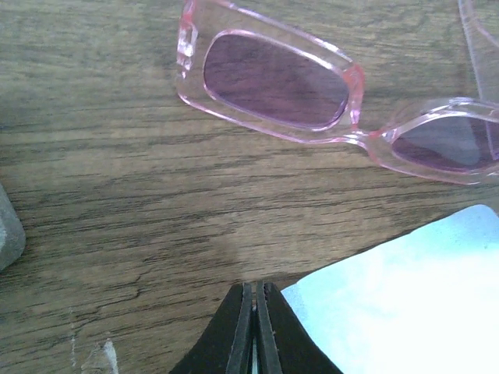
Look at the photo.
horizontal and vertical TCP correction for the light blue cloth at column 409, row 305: right 6.4 cm; down 2.4 cm
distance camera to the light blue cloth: 12.4 cm
